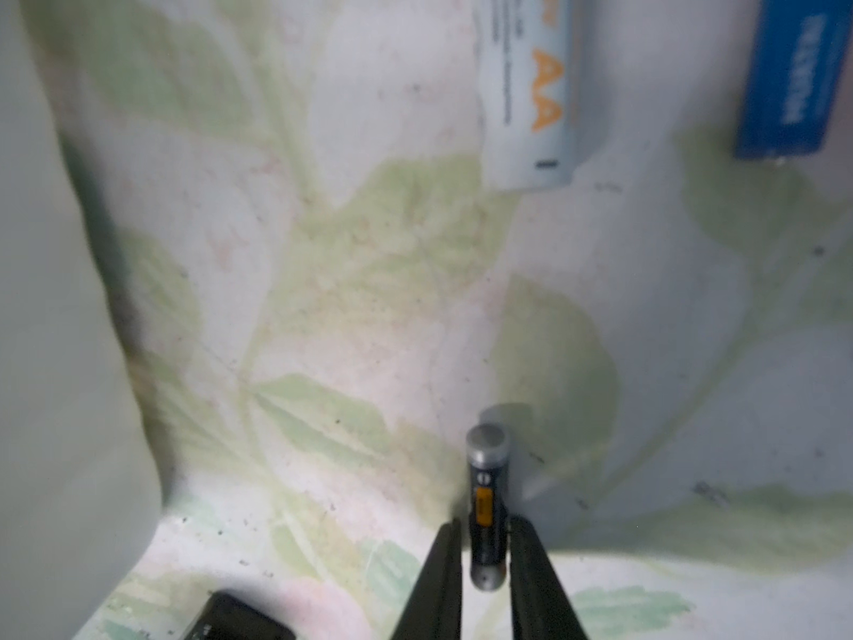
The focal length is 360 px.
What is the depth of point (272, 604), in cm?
12.0
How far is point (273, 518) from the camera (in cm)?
10.3
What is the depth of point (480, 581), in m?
0.089
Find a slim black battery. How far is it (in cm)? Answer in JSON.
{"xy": [488, 499], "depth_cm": 8.0}
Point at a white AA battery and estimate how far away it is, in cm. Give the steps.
Pixel: (528, 111)
Edge pixels: (479, 95), (576, 95)
Size in pixels = 576 - 479 = 97 px
Actual size ~ 1.3 cm
Distance from the camera = focal length * actual size / size in pixels = 360 * 1.3 / 97 = 4.8 cm
